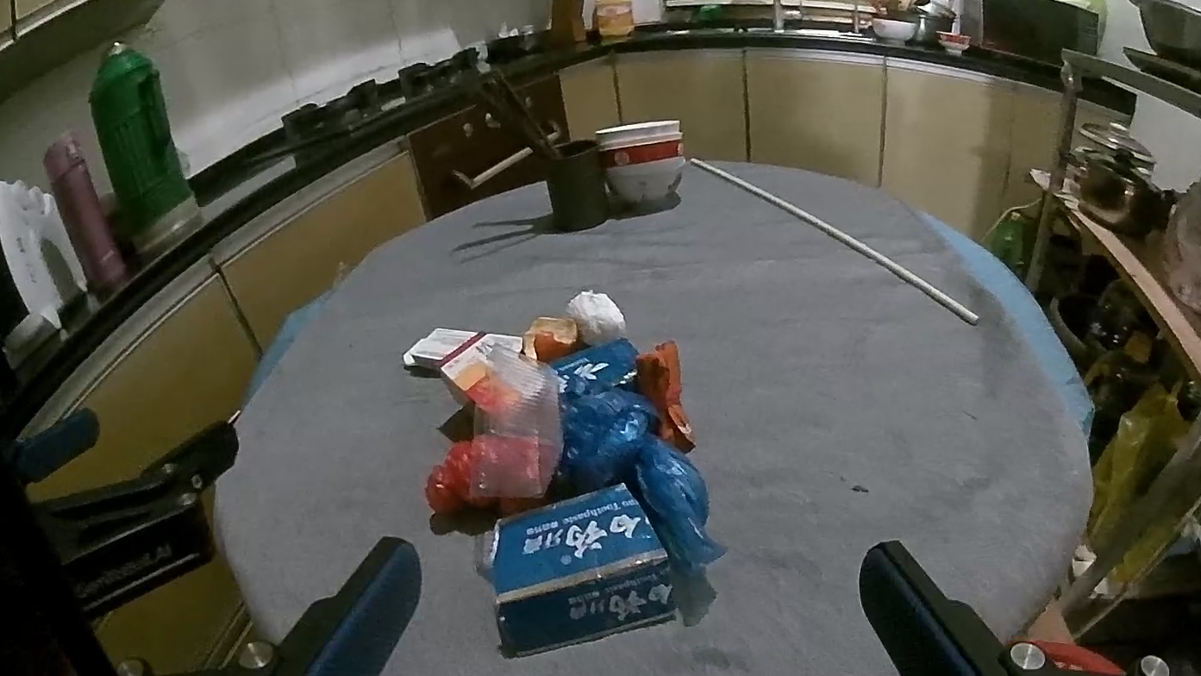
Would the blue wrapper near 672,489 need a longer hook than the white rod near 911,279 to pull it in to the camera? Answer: no
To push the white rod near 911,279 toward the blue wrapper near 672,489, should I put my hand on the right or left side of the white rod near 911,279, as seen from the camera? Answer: right
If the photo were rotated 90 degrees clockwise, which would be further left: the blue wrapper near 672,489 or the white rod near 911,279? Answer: the blue wrapper
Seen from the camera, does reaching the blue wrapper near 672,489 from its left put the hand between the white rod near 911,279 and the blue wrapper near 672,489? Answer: no
